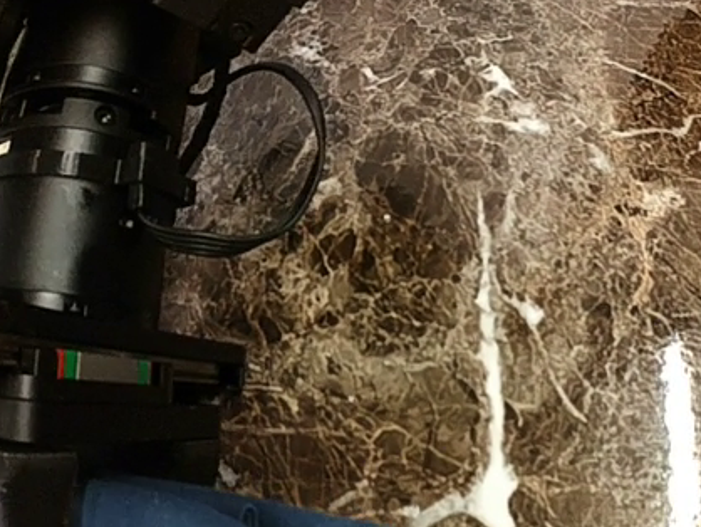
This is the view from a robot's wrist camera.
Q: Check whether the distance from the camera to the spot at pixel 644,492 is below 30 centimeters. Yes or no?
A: yes
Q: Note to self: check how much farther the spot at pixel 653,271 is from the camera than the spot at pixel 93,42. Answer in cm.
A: 4.4 centimeters
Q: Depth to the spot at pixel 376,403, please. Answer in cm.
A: 16.9 centimeters
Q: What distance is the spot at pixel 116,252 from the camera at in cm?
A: 12.5 centimeters
